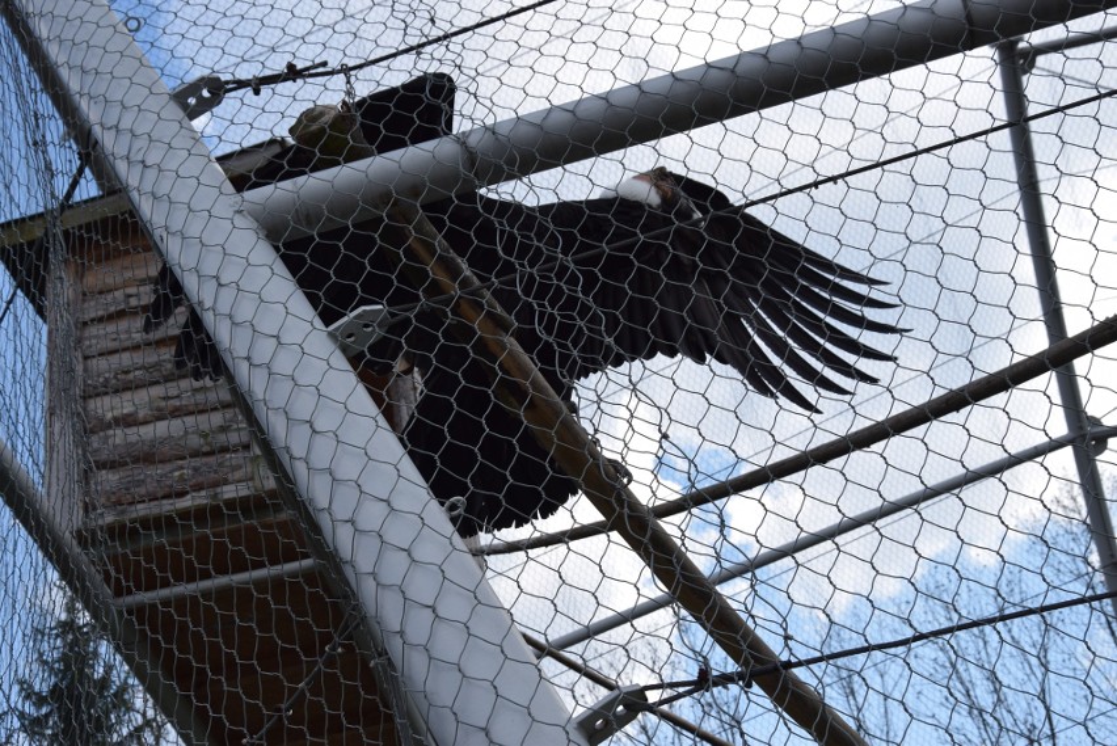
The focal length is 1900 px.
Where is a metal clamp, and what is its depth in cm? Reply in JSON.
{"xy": [611, 713], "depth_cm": 354.6}
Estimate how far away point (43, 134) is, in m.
4.465
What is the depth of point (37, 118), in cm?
447.8
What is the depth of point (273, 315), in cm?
379.6
